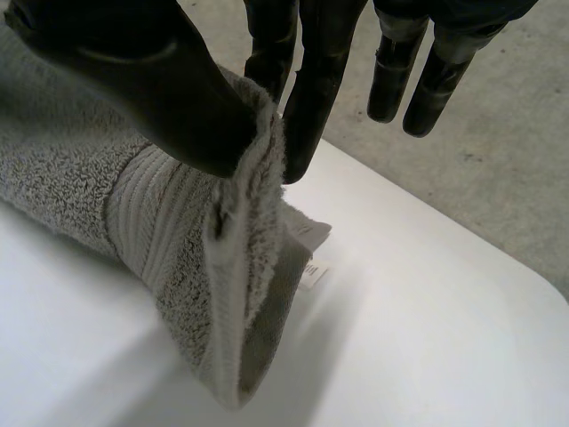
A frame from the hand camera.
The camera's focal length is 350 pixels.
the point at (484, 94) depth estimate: 0.55 m
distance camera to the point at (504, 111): 0.55 m
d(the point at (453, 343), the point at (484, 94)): 0.41 m
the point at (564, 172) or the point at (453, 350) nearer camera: The point at (453, 350)
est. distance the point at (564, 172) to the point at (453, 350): 0.38 m
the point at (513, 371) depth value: 0.36 m
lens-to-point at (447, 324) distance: 0.37 m
